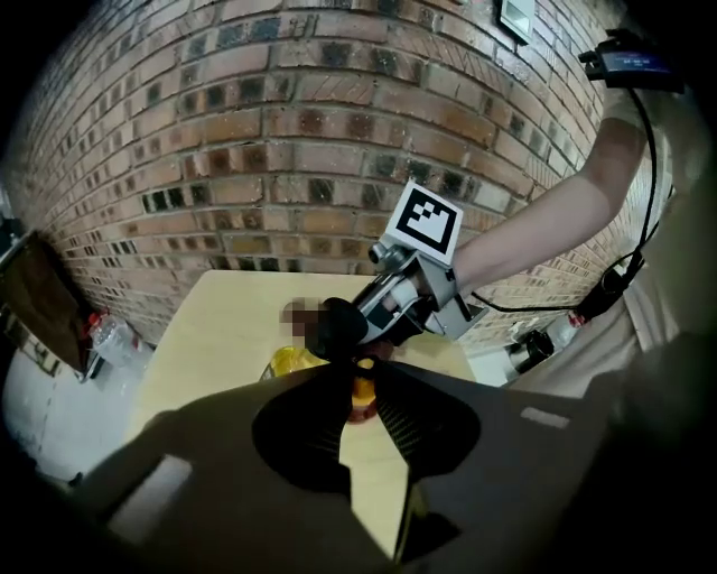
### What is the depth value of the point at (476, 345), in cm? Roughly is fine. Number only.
94

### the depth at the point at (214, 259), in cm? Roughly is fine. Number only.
35

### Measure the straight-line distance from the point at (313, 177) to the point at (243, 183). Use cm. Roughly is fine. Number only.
14

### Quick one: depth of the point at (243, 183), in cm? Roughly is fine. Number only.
26

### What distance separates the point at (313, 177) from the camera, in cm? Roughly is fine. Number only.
27

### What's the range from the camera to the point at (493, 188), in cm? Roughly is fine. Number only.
30

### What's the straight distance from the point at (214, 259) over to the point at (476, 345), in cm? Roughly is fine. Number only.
136

